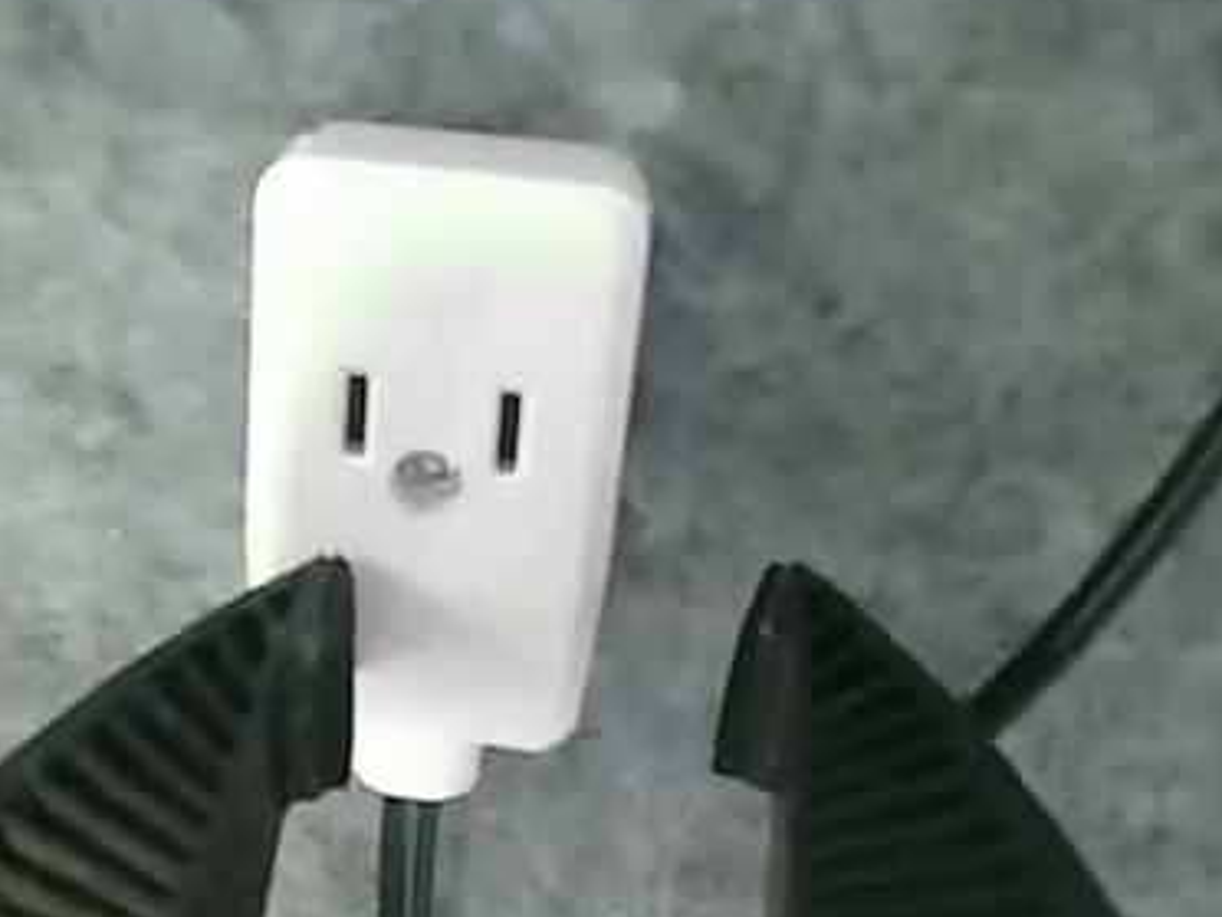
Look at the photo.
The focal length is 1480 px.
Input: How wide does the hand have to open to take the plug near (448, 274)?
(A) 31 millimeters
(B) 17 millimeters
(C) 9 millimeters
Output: A
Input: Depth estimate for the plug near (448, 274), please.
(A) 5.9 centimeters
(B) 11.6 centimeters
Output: B
